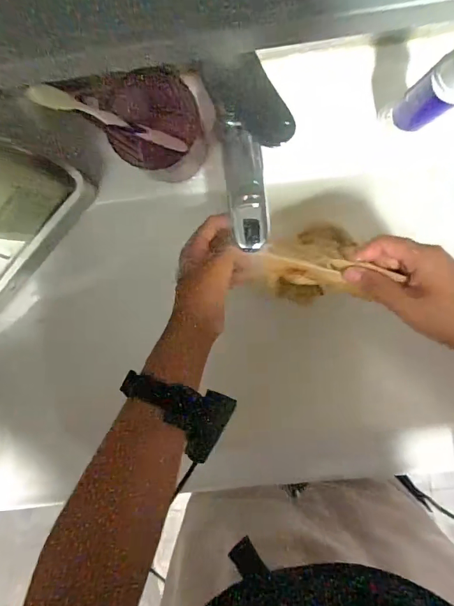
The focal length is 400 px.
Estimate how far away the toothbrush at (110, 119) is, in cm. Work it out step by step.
Opposite edges: (27, 88), (185, 151)
True size across the view ~ 15.3 cm
Size in the image = sqrt((185 - 27)**2 + (151 - 88)**2) = 170 px
Depth = focal length * true size / size in the image = 400 * 15.3 / 170 = 36.0 cm
